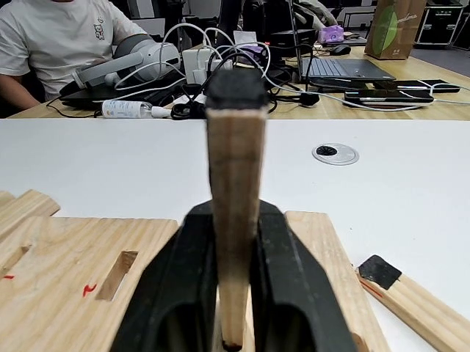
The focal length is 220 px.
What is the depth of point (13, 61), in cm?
87.8
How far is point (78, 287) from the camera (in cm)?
14.3
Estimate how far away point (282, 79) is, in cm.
66.8
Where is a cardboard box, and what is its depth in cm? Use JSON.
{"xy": [397, 17], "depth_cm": 81.8}
